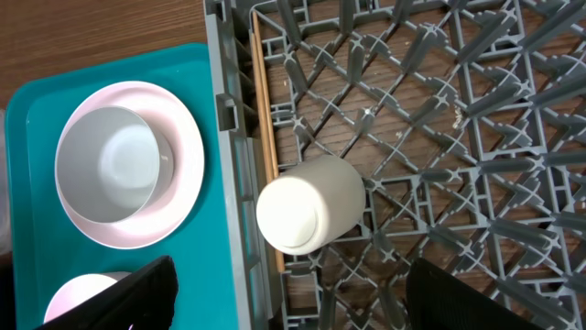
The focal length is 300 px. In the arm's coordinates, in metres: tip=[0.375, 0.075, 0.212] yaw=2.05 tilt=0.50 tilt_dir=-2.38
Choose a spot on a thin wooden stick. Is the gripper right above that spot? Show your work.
Thin wooden stick: pixel (271, 166)
Spot straight below the gripper: (314, 224)
Error right in the picture ≈ -0.049 m
Error up in the picture ≈ 0.042 m
Picture right, in the arm's axes = (cos(yaw), sin(yaw)) = (cos(2.05), sin(2.05)) = (-0.461, 0.887)
Picture up, in the arm's axes = (-sin(yaw), cos(yaw)) = (-0.887, -0.461)
Move = error right · picture right + error up · picture up = -0.049 · (-0.461, 0.887) + 0.042 · (-0.887, -0.461) = (-0.015, -0.063) m
Target = tip + move = (0.375, 0.075) + (-0.015, -0.063) = (0.360, 0.012) m
Length of the move = √((-0.015)² + (-0.063)²) = 0.065 m
Lined up (within 0.02 m)? 0.065 ≥ 0.02, so no
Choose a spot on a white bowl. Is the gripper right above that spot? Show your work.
White bowl: pixel (114, 155)
Spot straight below the gripper: (314, 224)
Error right in the picture ≈ -0.243 m
Error up in the picture ≈ 0.057 m
Picture right, in the arm's axes = (cos(yaw), sin(yaw)) = (cos(2.05), sin(2.05)) = (-0.461, 0.887)
Picture up, in the arm's axes = (-sin(yaw), cos(yaw)) = (-0.887, -0.461)
Move = error right · picture right + error up · picture up = -0.243 · (-0.461, 0.887) + 0.057 · (-0.887, -0.461) = (0.061, -0.242) m
Target = tip + move = (0.375, 0.075) + (0.061, -0.242) = (0.436, -0.167) m
Length of the move = √(0.061² + (-0.242)²) = 0.250 m
Lined up (within 0.02 m)? 0.250 ≥ 0.02, so no
